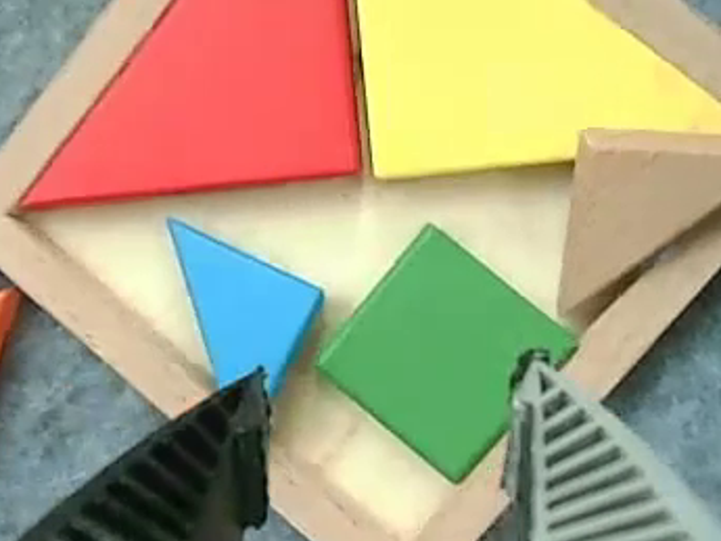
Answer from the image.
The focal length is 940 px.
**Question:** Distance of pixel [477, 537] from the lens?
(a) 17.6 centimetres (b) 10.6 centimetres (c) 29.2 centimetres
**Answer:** (a)

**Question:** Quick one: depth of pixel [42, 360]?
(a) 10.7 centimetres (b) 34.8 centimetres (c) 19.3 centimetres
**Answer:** (c)

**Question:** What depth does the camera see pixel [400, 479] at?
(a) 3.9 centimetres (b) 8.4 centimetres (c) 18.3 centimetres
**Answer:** (c)

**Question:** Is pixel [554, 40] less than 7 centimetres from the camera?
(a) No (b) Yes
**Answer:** (a)

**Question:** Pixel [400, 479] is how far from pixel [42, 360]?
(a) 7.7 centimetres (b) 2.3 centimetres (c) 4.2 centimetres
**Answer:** (a)

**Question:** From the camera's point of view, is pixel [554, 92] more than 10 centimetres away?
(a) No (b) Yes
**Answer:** (b)

